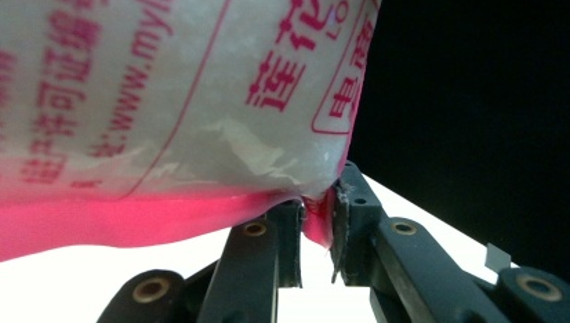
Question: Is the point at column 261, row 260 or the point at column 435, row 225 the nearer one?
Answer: the point at column 261, row 260

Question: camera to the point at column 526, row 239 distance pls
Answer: 274 millimeters

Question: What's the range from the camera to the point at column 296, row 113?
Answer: 61 millimeters

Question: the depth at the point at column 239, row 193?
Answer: 72 millimeters

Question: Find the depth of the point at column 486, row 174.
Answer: 276 millimeters

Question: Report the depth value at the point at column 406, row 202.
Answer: 311 millimeters

